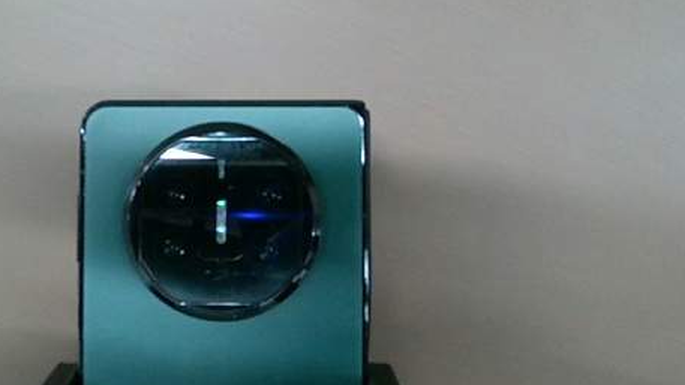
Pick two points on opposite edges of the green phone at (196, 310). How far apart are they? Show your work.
Actual span ≈ 6.7 cm
Edge pixels: (80, 310), (367, 310)
Span in the image = 367 − 80 = 287 px
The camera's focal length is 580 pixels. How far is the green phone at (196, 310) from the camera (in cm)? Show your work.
Distance from the camera = focal length × actual span ÷ span in the image = 580 × 6.7 ÷ 287 = 13.5 cm
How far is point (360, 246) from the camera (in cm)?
13.6
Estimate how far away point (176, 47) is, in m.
0.194
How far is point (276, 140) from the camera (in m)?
0.132
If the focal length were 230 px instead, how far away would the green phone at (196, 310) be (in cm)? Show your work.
Distance from the camera = focal length × actual span ÷ span in the image = 230 × 6.7 ÷ 287 = 5.4 cm
